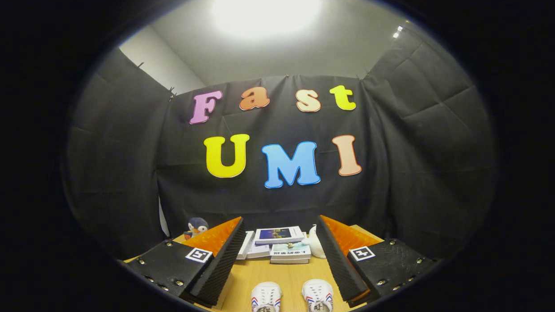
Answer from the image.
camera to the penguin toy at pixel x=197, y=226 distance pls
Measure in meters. About 0.533 m.
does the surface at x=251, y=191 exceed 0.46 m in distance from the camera Yes
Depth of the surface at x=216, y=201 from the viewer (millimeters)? It's about 908 mm away.
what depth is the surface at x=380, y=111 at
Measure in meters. 0.859 m from the camera.
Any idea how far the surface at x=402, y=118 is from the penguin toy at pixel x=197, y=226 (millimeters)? roughly 1347 mm
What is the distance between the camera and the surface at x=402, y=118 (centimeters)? Roughly 64.9 cm.
